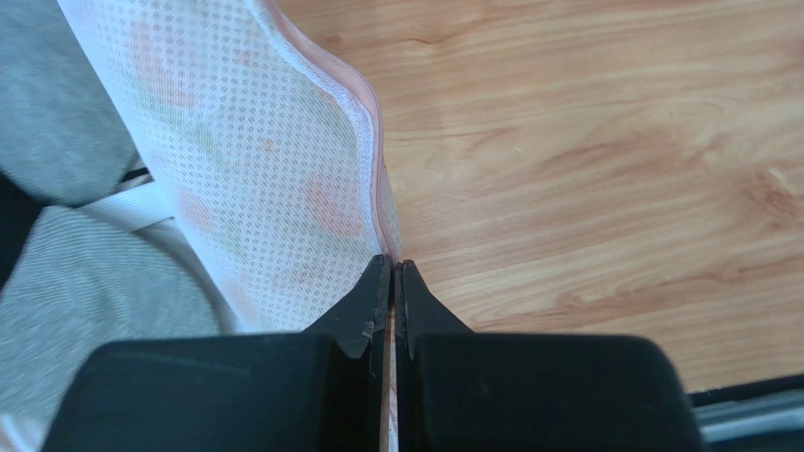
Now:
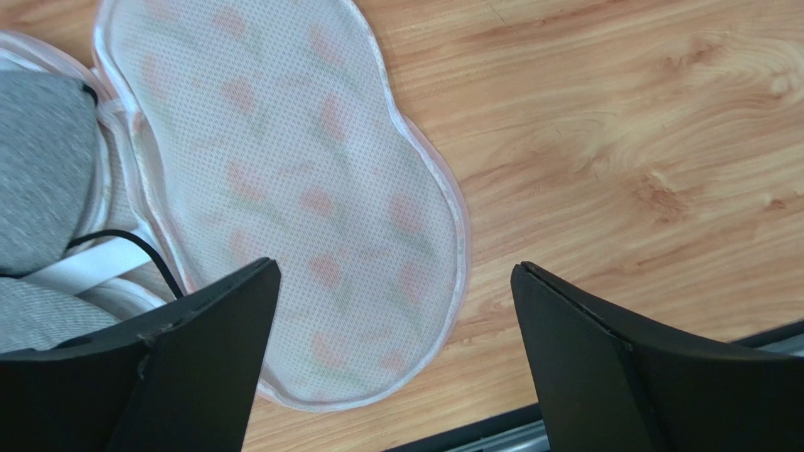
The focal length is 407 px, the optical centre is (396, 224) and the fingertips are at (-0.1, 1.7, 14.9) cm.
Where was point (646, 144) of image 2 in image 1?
[769, 137]
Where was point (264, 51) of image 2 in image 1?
out of view
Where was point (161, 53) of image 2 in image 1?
out of view
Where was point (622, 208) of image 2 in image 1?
[730, 206]
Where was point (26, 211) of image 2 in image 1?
[84, 134]
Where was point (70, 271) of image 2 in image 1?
[125, 206]
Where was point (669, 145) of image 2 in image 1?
[795, 141]
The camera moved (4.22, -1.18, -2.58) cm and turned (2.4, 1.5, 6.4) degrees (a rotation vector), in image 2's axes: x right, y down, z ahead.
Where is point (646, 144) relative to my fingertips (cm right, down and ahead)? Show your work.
In image 1: (769, 137)
Lens distortion: small
Corrected for the turn = (769, 137) rotated by (-2.4, -1.5, -6.4) degrees = (736, 117)
Disparity in x = 736 - 646 = 90 px
Pixels from centre = 736 - 396 = 340 px
Depth = (focal length · move right - pixels from centre · move ahead) / disparity = (407 · 4.22 - 340 · (-2.58)) / 90 = (1717.54 - (-877.2)) / 90 = 2594.74 / 90 = 28.8 cm
Right of the camera ≈ 17.9 cm
Down from the camera ≈ -5.8 cm
Offset = (right, down, depth) - fingertips = (17.9, -5.8, 28.8) - (-0.1, 1.7, 14.9) = (18.0, -7.5, 13.9) cm
Is that point where the fingertips would close? no
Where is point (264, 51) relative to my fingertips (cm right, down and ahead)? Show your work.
In image 1: out of view, so can't triangulate
Depth ≈ 25.4 cm
Right of the camera ≈ -8.4 cm
Down from the camera ≈ -11.0 cm
Offset = (right, down, depth) - fingertips = (-8.4, -11.0, 25.4) - (-0.1, 1.7, 14.9) = (-8.3, -12.7, 10.5) cm
Is that point where the fingertips would close? no
